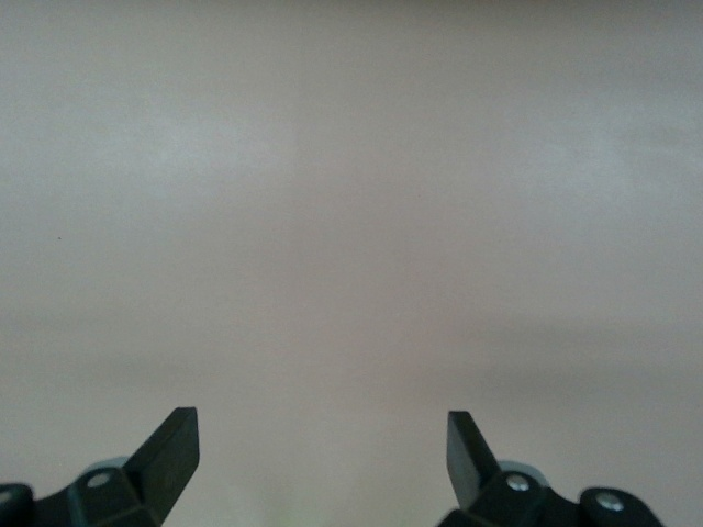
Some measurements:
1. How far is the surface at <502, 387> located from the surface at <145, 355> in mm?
530
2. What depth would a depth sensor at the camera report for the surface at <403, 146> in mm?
581
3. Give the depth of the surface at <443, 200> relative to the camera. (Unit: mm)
589
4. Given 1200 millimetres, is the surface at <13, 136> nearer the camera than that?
yes
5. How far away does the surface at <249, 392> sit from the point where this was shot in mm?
633
